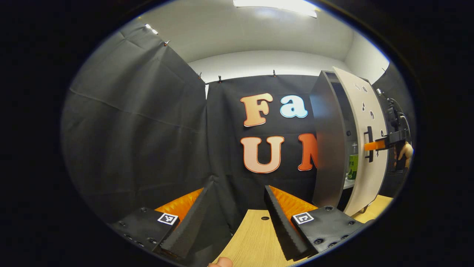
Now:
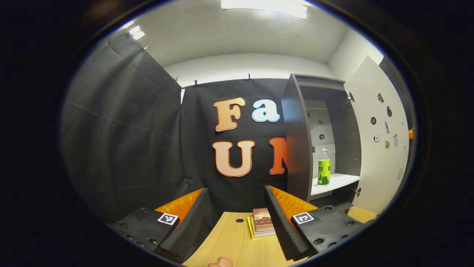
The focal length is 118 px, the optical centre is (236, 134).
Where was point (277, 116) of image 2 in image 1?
[305, 112]
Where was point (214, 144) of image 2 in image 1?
[242, 140]
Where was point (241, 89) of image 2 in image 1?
[267, 85]
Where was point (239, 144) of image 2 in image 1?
[268, 139]
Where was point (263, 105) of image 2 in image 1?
[290, 101]
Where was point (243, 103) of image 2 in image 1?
[270, 98]
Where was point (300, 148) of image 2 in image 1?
[330, 144]
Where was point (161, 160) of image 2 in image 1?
[188, 156]
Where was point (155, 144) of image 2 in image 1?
[182, 139]
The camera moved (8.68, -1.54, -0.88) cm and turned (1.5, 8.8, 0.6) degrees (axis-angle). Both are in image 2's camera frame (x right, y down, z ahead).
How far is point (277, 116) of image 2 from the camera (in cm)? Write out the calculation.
Match in image 1: (305, 112)
Lens distortion: too large to triangulate
Depth ≈ 92.4 cm
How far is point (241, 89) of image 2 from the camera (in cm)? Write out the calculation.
Match in image 1: (267, 85)
Lens distortion: too large to triangulate
Depth ≈ 105.6 cm
